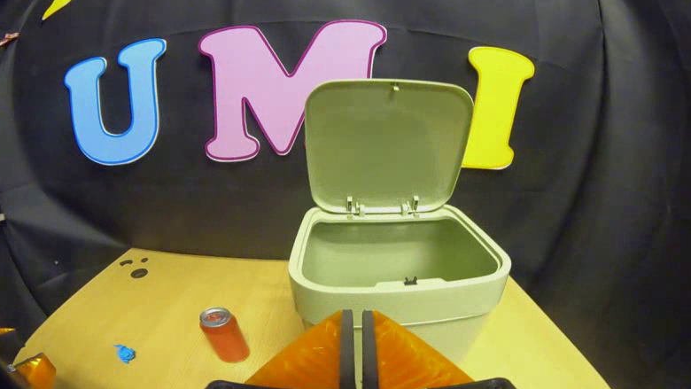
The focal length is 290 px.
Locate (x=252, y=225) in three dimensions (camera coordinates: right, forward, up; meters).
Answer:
(-0.217, 0.637, -0.082)

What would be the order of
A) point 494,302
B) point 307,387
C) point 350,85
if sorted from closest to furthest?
1. point 307,387
2. point 494,302
3. point 350,85

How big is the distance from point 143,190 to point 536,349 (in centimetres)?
91.2

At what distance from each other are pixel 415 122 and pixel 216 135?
396mm

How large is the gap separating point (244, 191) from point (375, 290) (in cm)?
46.6

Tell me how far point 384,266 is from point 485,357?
25.6cm

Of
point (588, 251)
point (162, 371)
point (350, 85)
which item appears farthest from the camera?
point (588, 251)

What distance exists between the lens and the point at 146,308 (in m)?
0.49

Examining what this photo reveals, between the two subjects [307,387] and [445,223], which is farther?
[445,223]

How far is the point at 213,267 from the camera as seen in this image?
2.217 ft

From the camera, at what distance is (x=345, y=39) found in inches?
17.15

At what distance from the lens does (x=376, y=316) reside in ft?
0.47

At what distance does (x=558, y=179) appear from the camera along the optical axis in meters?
0.58

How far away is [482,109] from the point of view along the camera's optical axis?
1.640 ft

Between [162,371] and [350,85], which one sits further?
[162,371]

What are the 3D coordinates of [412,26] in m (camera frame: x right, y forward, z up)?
(0.120, 0.425, 0.350)

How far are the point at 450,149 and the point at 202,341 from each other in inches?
22.26

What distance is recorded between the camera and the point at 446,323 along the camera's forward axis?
20.5 cm

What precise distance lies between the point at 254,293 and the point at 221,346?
0.23 m

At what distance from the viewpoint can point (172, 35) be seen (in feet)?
1.31

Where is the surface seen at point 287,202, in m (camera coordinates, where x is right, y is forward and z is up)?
(-0.125, 0.603, -0.020)

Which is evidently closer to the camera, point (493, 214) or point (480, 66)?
point (480, 66)

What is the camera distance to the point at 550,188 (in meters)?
0.59
